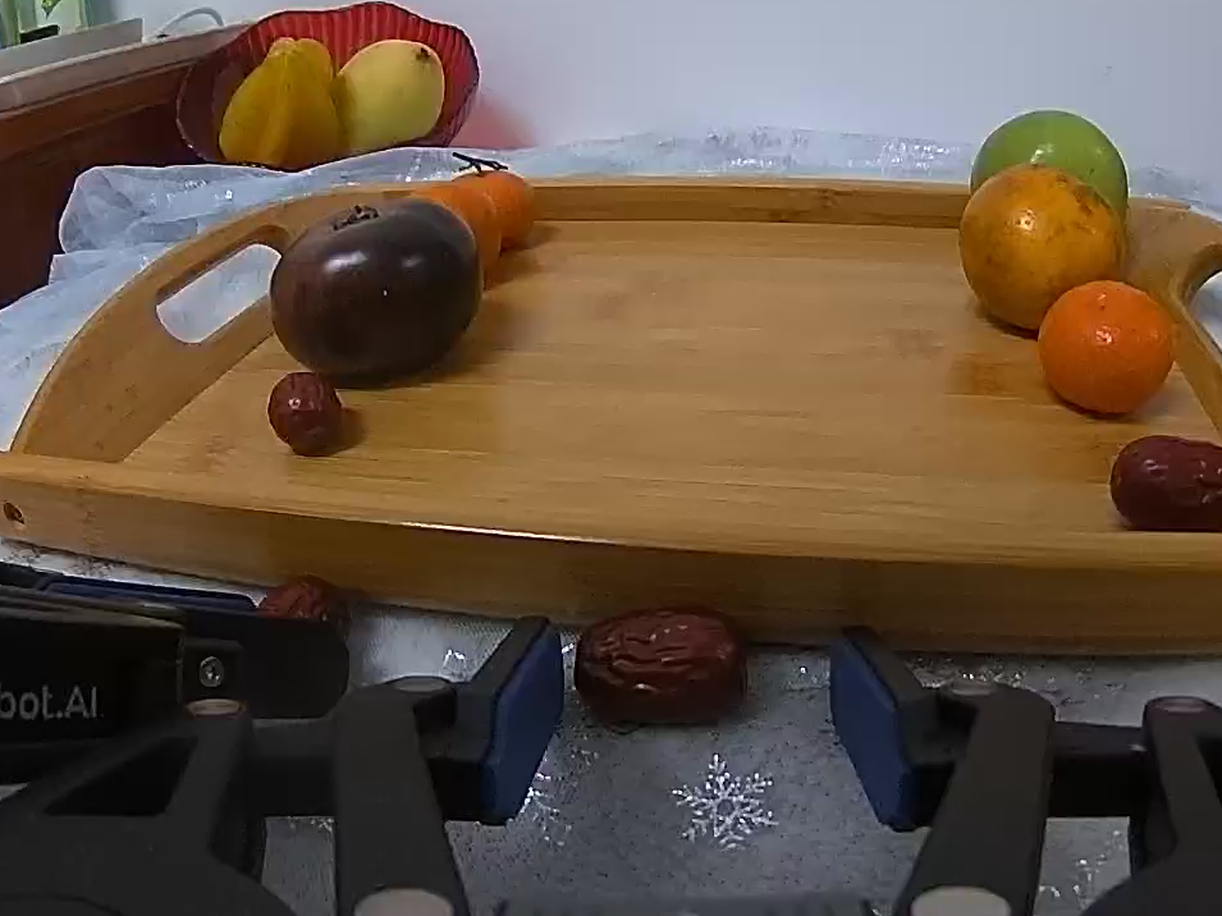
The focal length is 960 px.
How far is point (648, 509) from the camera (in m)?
0.207
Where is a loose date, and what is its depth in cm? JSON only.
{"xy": [660, 664], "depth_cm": 15.7}
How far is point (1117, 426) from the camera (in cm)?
22.6
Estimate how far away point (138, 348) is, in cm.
25.8
